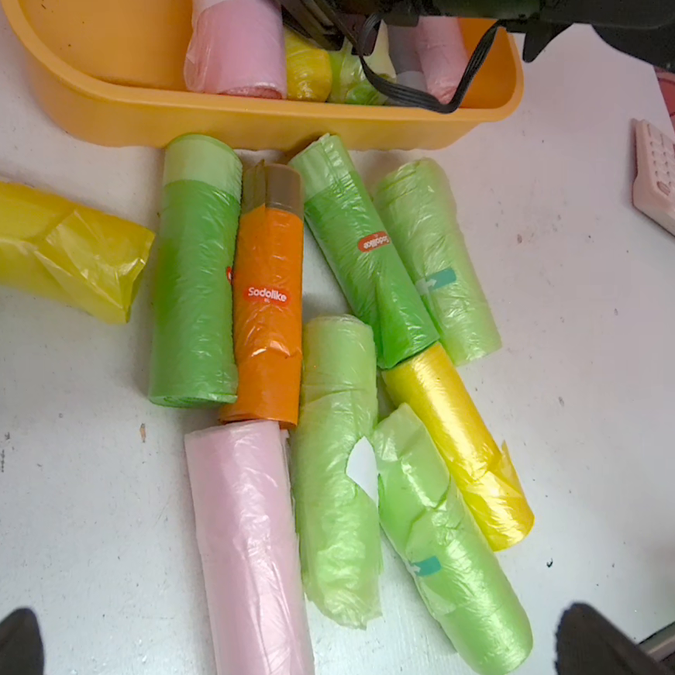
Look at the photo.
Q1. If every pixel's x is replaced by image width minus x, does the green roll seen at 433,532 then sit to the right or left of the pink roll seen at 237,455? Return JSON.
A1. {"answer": "left"}

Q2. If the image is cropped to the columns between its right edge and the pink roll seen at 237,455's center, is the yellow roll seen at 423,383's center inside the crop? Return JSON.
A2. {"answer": "yes"}

